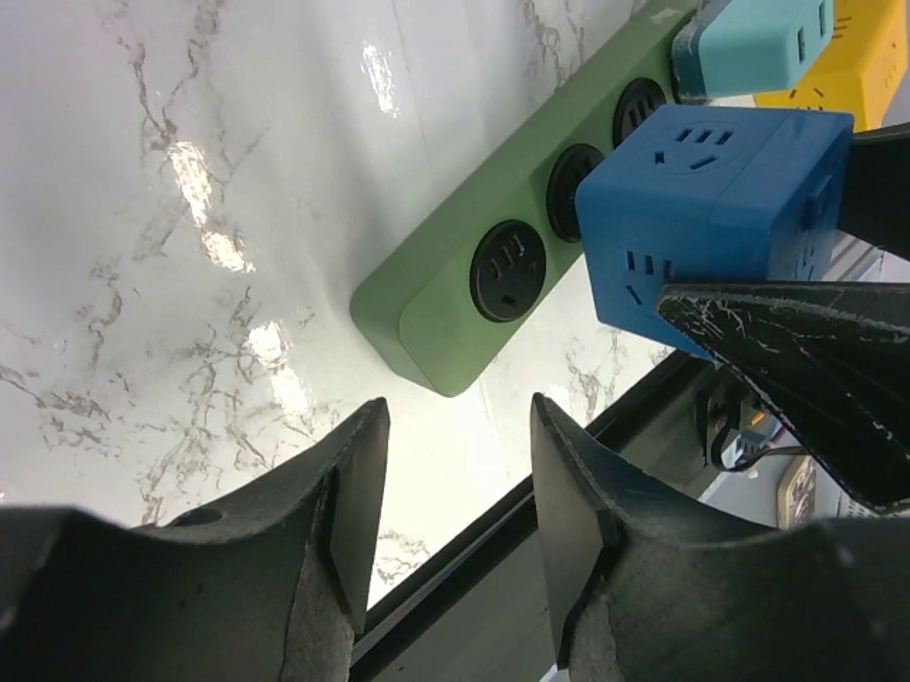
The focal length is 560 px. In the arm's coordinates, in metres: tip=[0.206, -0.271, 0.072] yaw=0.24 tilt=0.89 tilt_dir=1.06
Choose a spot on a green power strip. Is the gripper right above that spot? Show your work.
Green power strip: pixel (415, 306)
Where the gripper would land: (340, 358)
Offset right in the image ≈ 0.012 m
Offset up in the image ≈ 0.022 m
Image right, in the arm's axes = (cos(yaw), sin(yaw)) = (cos(0.24), sin(0.24)) = (0.971, 0.238)
Image up, in the arm's axes = (-sin(yaw), cos(yaw)) = (-0.238, 0.971)
Move = offset right × image right + offset up × image up = 0.012 × (0.971, 0.238) + 0.022 × (-0.238, 0.971) = (0.006, 0.024) m
New position = tip + move = (0.206, -0.271) + (0.006, 0.024) = (0.212, -0.247) m
Length of the move = √(0.006² + 0.024²) = 0.025 m
Lined up (within 0.02 m)? 0.025 ≥ 0.02, so no
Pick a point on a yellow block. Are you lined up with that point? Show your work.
Yellow block: pixel (858, 74)
Where the gripper would land: (340, 358)
Offset right in the image ≈ 0.283 m
Offset up in the image ≈ 0.116 m
Image right, in the arm's axes = (cos(yaw), sin(yaw)) = (cos(0.24), sin(0.24)) = (0.971, 0.238)
Image up, in the arm's axes = (-sin(yaw), cos(yaw)) = (-0.238, 0.971)
Move = offset right × image right + offset up × image up = 0.283 × (0.971, 0.238) + 0.116 × (-0.238, 0.971) = (0.247, 0.180) m
New position = tip + move = (0.206, -0.271) + (0.247, 0.180) = (0.453, -0.091) m
Length of the move = √(0.247² + 0.180²) = 0.306 m
Lined up (within 0.02 m)? 0.306 ≥ 0.02, so no
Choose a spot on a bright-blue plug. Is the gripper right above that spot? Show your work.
Bright-blue plug: pixel (715, 192)
Where the gripper would land: (340, 358)
Offset right in the image ≈ 0.061 m
Offset up in the image ≈ 0.056 m
Image right, in the arm's axes = (cos(yaw), sin(yaw)) = (cos(0.24), sin(0.24)) = (0.971, 0.238)
Image up, in the arm's axes = (-sin(yaw), cos(yaw)) = (-0.238, 0.971)
Move = offset right × image right + offset up × image up = 0.061 × (0.971, 0.238) + 0.056 × (-0.238, 0.971) = (0.046, 0.069) m
New position = tip + move = (0.206, -0.271) + (0.046, 0.069) = (0.252, -0.202) m
Length of the move = √(0.046² + 0.069²) = 0.083 m
Lined up (within 0.02 m)? 0.083 ≥ 0.02, so no
